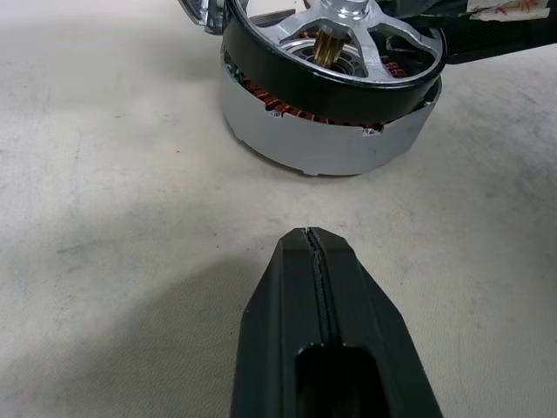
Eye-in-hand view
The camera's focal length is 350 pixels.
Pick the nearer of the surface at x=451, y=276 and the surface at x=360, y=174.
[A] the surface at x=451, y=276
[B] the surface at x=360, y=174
A

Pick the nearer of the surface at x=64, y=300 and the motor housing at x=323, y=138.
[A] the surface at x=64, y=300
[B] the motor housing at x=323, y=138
A

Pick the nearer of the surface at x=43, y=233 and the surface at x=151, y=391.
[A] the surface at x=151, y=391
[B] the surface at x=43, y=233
A

